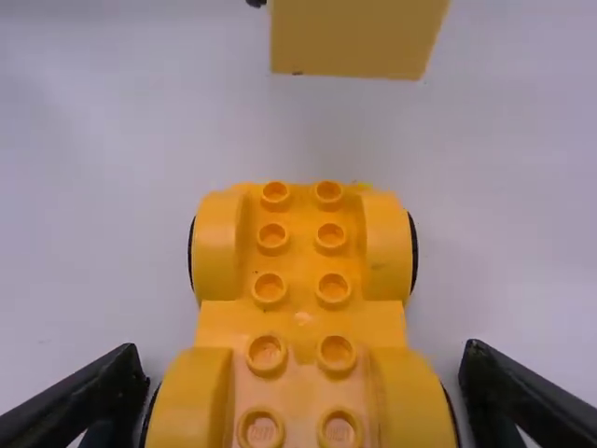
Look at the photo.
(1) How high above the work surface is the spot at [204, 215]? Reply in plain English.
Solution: It's 3.2 centimetres up.
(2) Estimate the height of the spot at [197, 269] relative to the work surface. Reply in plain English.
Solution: It's 2.6 centimetres up.
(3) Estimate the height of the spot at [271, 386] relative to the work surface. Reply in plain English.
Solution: Its height is 2.1 centimetres.
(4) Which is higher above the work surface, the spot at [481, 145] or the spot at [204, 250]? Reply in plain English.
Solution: The spot at [204, 250] is higher.
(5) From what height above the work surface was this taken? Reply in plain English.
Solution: It's 10.6 centimetres up.
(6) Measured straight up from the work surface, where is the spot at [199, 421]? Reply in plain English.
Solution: It's 3.2 centimetres up.
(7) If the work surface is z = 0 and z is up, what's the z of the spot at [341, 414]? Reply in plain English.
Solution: It's 2.3 centimetres up.
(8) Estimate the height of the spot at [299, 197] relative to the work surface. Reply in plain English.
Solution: Its height is 2.2 centimetres.
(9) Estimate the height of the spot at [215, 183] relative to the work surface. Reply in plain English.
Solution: Its height is 0.0 centimetres.
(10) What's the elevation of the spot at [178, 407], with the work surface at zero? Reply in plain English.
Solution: It's 3.2 centimetres up.
